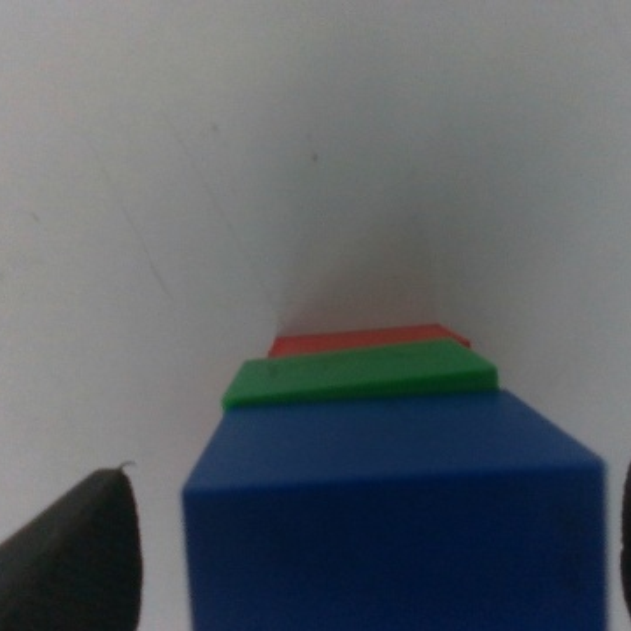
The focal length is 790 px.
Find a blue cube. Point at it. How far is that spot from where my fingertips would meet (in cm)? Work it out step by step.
Where the fingertips would meet: at (381, 522), depth ≈ 11.9 cm
Blue cube: at (393, 514), depth ≈ 11.7 cm
Forward = object depth − fingertip depth = 11.7 − 11.9 = -0.2 cm
Right of the fingertips ≈ 0.2 cm
Down from the fingertips ≈ -0.2 cm
Straight-line distance = √(forward² + right² + down²) = √((-0.2)² + 0.2² + (-0.2)²) = 0.3 cm
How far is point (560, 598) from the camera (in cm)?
12.1
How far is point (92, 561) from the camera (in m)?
0.10
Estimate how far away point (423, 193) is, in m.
0.23
